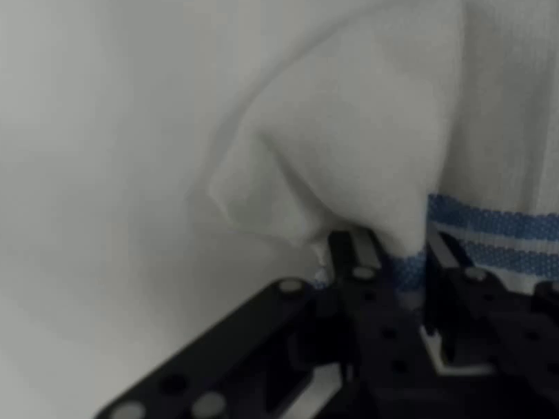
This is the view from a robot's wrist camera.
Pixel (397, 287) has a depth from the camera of 15 cm.
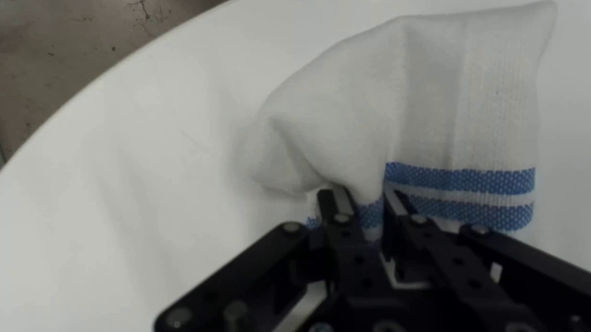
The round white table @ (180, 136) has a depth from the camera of 20 cm.
